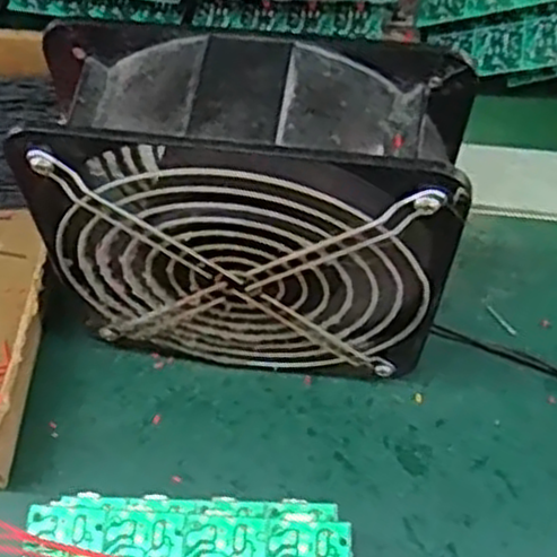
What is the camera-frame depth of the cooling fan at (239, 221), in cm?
33.1
